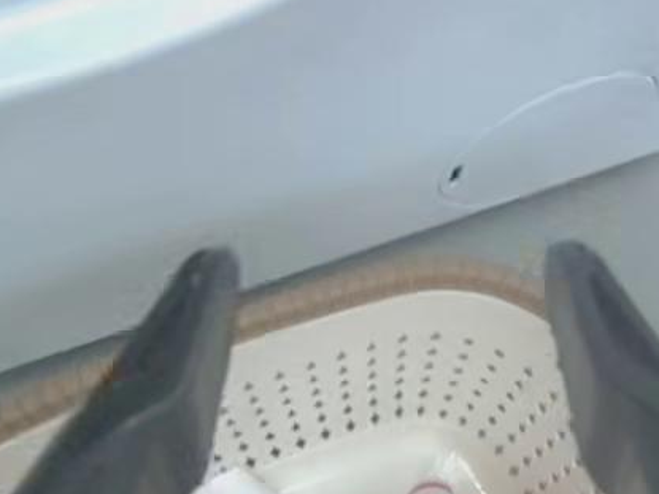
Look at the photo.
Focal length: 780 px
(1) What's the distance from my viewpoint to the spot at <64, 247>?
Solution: 308 millimeters
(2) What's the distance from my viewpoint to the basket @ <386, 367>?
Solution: 332 millimeters
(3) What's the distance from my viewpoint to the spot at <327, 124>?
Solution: 288 millimeters
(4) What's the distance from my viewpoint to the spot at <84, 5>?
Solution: 223 millimeters
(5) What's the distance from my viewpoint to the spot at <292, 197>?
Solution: 333 millimeters
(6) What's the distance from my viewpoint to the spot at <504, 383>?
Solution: 326 millimeters
